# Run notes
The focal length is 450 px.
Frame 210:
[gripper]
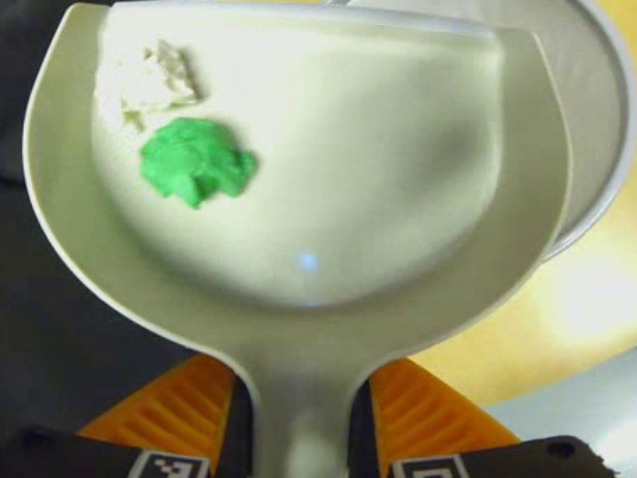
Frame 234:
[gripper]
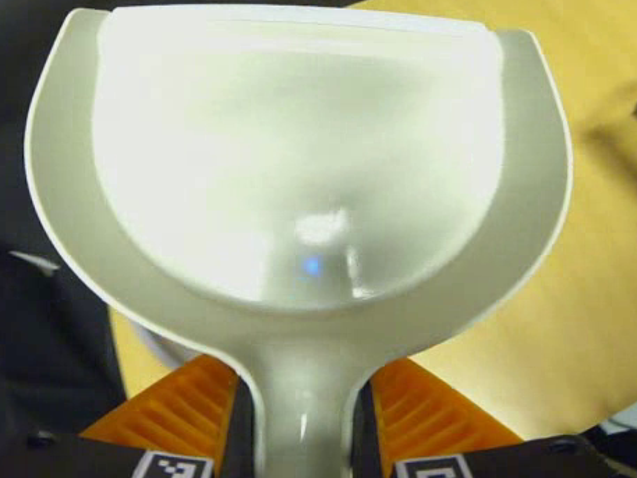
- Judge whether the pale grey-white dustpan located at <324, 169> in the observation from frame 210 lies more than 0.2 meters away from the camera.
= No.
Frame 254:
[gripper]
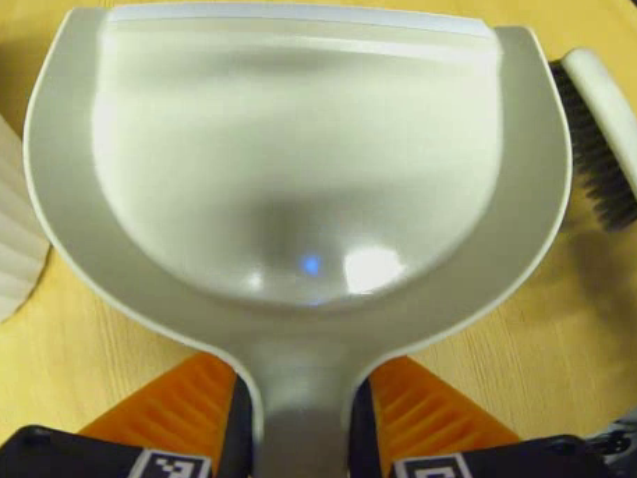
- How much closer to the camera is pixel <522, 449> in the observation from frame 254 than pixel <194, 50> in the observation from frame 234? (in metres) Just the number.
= 0.076
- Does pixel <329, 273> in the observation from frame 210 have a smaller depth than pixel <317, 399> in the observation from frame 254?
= No.
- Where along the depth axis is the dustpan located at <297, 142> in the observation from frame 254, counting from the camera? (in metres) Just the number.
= 0.163
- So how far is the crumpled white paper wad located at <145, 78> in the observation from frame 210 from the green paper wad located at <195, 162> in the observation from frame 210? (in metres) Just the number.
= 0.044
